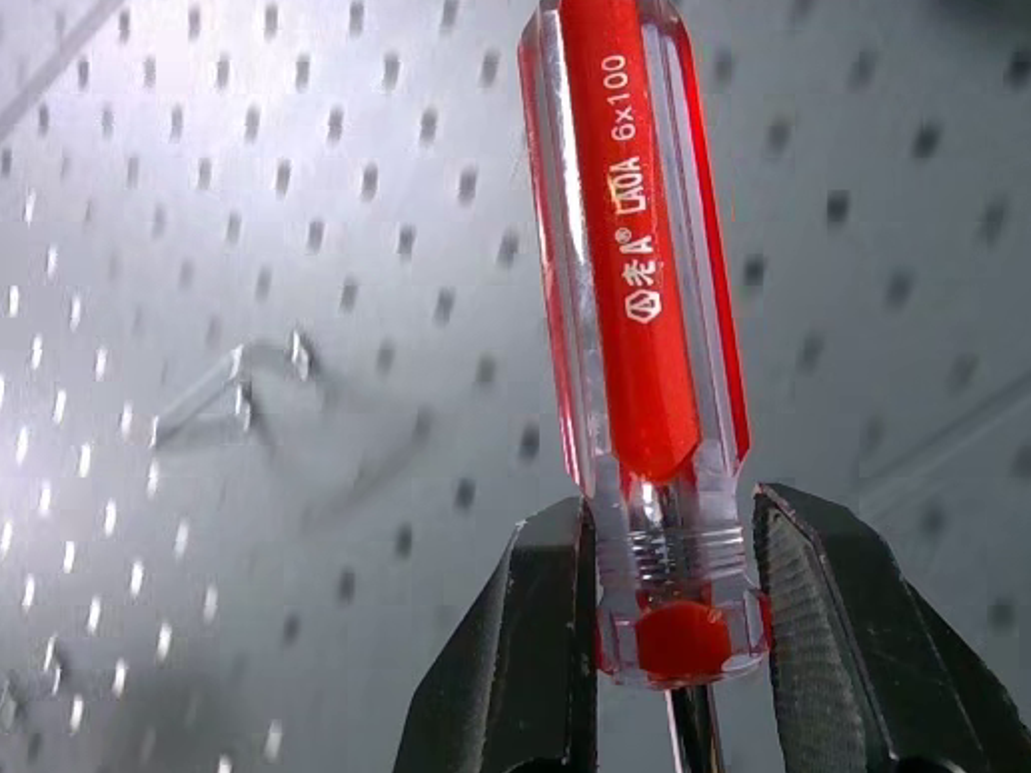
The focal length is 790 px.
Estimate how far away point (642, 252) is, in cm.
9.8
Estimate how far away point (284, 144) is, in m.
0.257
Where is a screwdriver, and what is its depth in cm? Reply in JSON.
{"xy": [650, 390], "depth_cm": 9.7}
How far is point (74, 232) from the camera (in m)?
0.289
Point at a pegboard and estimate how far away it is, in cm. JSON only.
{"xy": [984, 210], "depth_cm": 19.0}
